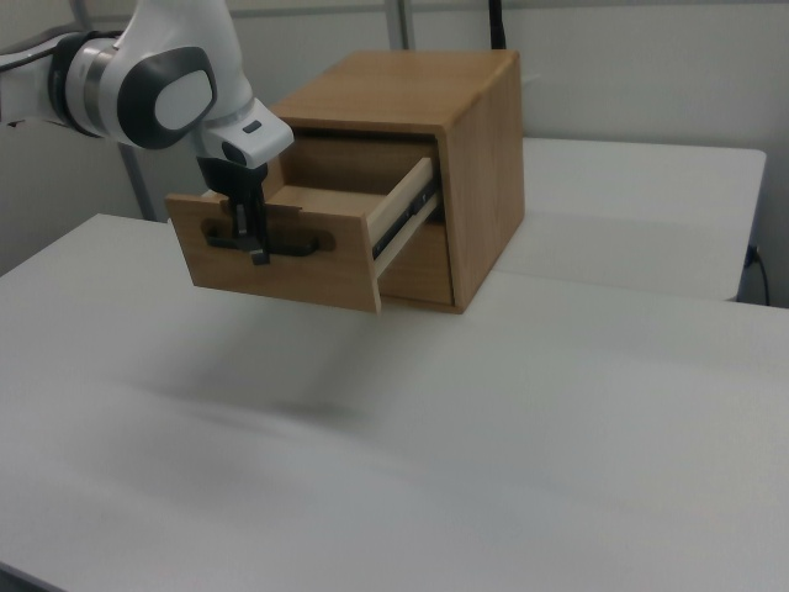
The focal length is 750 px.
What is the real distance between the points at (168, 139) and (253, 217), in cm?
18.9
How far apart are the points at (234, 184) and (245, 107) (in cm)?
9.2
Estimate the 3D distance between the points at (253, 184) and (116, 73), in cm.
21.5
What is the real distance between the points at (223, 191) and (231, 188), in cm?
1.1
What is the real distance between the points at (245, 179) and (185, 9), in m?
0.202
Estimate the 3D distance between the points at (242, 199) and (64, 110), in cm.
21.1
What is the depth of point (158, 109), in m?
0.689
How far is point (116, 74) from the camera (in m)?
0.677
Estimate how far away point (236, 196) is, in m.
0.859
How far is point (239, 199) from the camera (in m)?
0.862
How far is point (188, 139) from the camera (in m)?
0.813
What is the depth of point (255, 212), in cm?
90.3
